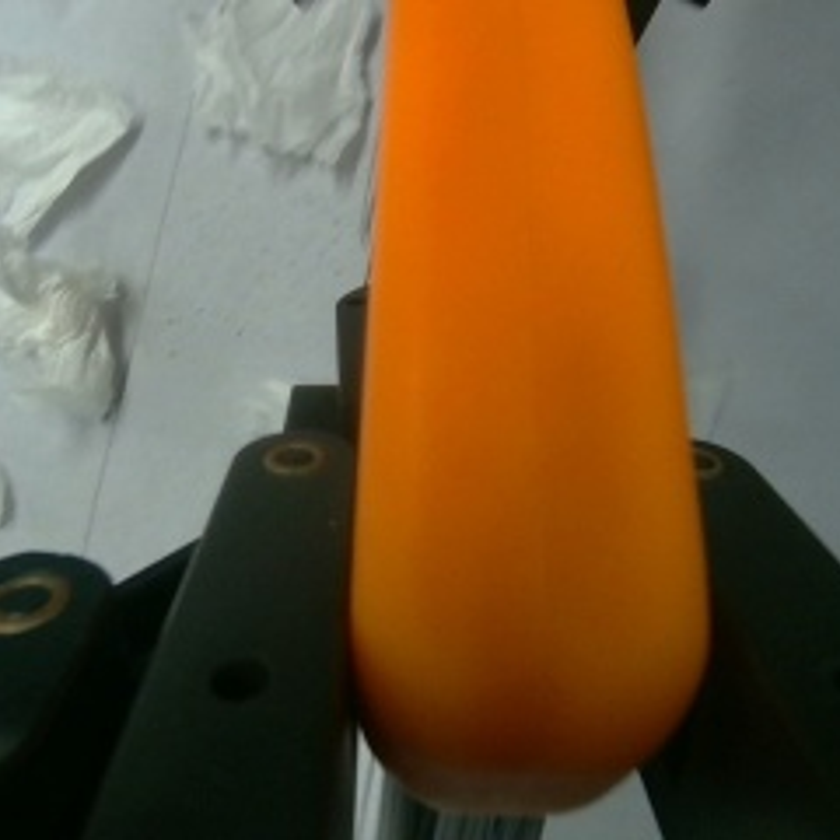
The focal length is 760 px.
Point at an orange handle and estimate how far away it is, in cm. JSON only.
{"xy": [530, 586], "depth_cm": 6.3}
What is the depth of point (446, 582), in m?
0.064
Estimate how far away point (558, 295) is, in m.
0.070
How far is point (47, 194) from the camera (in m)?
0.197
